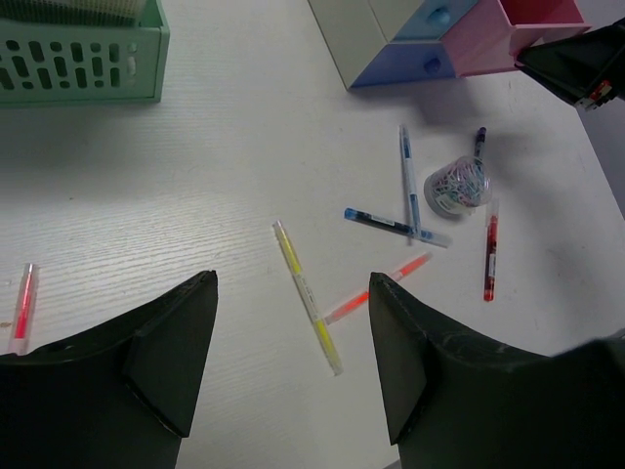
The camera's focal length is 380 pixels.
Operator: Suppose the pink pen @ (342, 312) stays put and the red pen @ (489, 268) is blown away from it. Would the red pen @ (489, 268) drift to the right in the photo?
A. no B. yes
Robot: B.
Operator: To list the pink pen @ (342, 312) ahead of the red pen @ (489, 268) when naming things across the image from one edge to the other, which edge, left or right, do you begin at?
A. right B. left
Robot: B.
